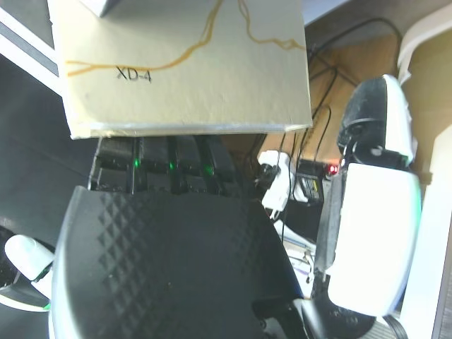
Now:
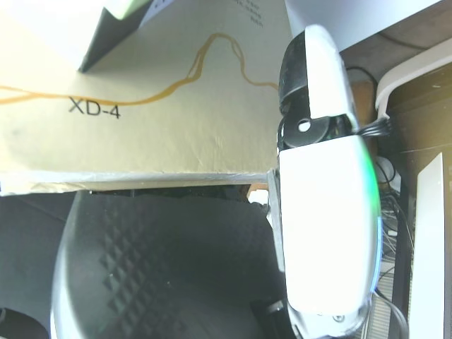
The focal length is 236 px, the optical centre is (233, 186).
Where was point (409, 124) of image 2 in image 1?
[431, 83]
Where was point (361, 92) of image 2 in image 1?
[383, 47]
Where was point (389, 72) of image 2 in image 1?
[416, 24]
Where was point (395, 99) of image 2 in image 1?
[419, 54]
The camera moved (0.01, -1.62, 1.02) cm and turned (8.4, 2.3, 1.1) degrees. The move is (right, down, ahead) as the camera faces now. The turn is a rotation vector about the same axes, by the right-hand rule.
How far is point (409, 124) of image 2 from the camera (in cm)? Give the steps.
Match in image 1: (431, 83)
Lens distortion: too large to triangulate
Depth ≈ 66.9 cm
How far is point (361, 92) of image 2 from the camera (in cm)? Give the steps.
Match in image 1: (383, 47)
Lens distortion: small
Corrected for the turn = (383, 47) rotated by (-8.4, -2.3, -1.1) degrees = (358, 90)
Shift in x = 358 − 361 = -3 px, too small to triangulate
Depth ≈ 76.3 cm
